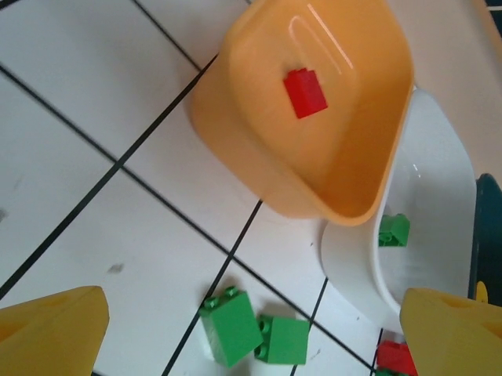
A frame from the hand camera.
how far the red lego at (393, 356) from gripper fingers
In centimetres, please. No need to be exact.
Approx. 28 centimeters.
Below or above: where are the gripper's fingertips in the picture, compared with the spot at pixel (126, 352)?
Above.
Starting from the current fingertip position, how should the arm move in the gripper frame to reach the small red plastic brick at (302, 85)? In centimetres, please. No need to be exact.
Right by 4 centimeters, up by 3 centimeters, forward by 22 centimeters.
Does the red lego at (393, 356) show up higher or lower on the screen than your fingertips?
Lower.
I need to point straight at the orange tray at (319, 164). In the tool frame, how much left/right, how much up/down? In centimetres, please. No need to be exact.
Right by 6 centimeters, down by 4 centimeters.
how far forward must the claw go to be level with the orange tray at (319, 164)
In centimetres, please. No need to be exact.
Approx. 21 centimeters.
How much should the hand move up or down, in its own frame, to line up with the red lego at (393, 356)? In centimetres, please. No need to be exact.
Down by 20 centimeters.
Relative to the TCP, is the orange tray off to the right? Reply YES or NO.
YES.
